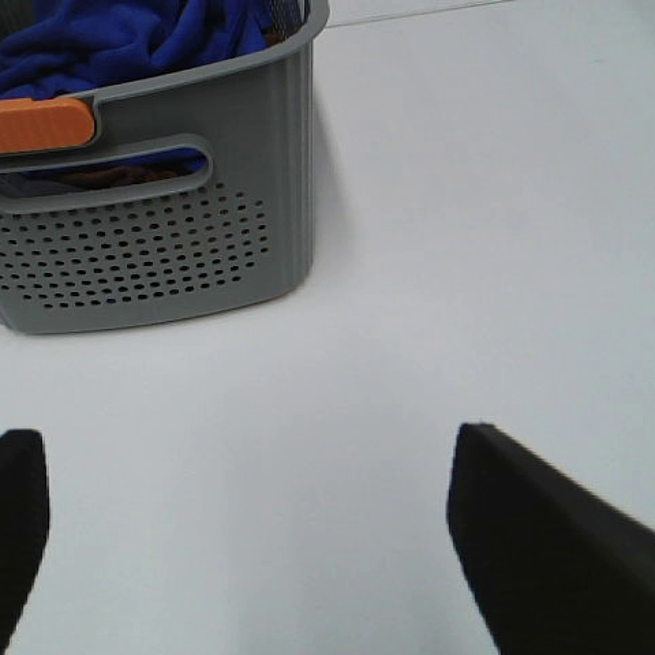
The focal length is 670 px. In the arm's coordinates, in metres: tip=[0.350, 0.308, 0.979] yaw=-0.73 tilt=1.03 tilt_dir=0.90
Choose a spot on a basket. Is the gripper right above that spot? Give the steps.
Basket: at (142, 232)
Where the gripper would land: below the image
Gap right in the image ≈ -0.073 m
Gap up in the image ≈ 0.218 m
Image right, in the arm's axes = (cos(yaw), sin(yaw)) = (cos(-0.73), sin(-0.73)) = (0.745, -0.667)
Image up, in the arm's axes = (-sin(yaw), cos(yaw)) = (0.667, 0.745)
Move = gap right × image right + gap up × image up = -0.073 × (0.745, -0.667) + 0.218 × (0.667, 0.745) = (0.091, 0.211) m
Goal = tip + move = (0.350, 0.308) + (0.091, 0.211) = (0.441, 0.519) m
Length of the move = √(0.091² + 0.211²) = 0.230 m
Lined up (within 0.02 m)? 0.230 ≥ 0.02, so no
